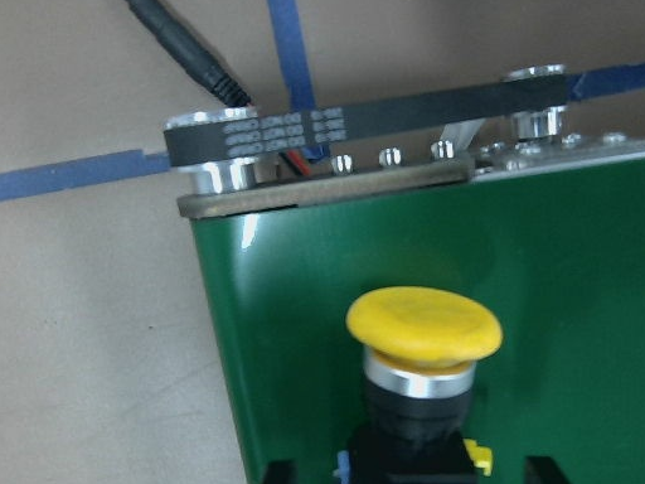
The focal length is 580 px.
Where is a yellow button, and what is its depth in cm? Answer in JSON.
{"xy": [425, 327], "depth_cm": 14.9}
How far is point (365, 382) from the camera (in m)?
0.159
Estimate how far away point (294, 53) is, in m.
0.214
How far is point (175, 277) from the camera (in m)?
0.234
